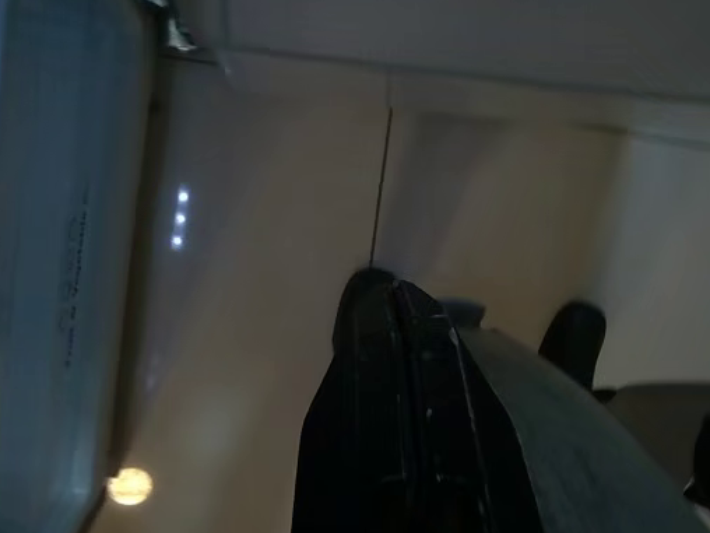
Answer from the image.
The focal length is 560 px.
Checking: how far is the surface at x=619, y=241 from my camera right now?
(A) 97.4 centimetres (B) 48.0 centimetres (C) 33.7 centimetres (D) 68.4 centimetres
(D) 68.4 centimetres

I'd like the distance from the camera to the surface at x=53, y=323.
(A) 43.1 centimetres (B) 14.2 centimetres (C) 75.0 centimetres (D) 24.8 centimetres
(A) 43.1 centimetres

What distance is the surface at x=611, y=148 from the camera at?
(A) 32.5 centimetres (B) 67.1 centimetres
(B) 67.1 centimetres

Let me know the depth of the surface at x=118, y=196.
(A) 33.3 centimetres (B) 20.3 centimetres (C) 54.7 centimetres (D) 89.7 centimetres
(C) 54.7 centimetres

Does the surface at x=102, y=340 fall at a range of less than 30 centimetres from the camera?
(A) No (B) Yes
(A) No

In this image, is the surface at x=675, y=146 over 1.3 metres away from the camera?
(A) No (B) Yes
(A) No

